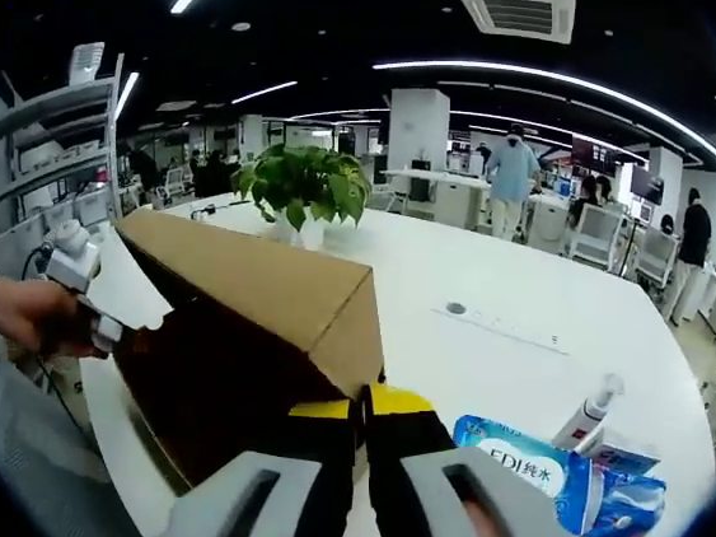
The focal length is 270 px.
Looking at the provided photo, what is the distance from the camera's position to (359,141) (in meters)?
5.542

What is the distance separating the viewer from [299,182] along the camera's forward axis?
60.4 cm

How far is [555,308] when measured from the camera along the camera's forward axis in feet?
1.584

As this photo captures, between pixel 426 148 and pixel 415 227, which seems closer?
pixel 415 227

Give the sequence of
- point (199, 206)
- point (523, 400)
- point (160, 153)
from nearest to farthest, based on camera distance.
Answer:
1. point (523, 400)
2. point (199, 206)
3. point (160, 153)

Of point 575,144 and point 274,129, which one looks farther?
point 274,129

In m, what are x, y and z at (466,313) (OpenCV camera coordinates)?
(0.204, 0.085, 0.474)

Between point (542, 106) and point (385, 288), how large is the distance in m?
5.764

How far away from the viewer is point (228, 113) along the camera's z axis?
4853 mm

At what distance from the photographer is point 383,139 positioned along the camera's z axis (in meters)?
5.442

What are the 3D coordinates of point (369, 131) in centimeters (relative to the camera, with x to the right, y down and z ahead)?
(24.9, -303.6, 541.4)

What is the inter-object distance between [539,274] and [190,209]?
159.2cm

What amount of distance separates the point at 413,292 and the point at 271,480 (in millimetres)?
515

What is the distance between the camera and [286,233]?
2.323 feet

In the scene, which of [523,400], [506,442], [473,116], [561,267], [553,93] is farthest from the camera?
[473,116]

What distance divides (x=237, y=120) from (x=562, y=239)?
6450mm

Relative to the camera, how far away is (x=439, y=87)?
4368 millimetres

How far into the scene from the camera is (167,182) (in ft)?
12.974

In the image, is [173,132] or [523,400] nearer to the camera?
[523,400]

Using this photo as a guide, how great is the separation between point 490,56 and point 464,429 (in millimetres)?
4269

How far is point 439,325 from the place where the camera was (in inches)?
17.51

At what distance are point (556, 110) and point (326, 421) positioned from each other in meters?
6.174

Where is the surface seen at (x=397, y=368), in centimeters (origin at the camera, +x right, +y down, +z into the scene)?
(5.5, 13.9, 35.2)
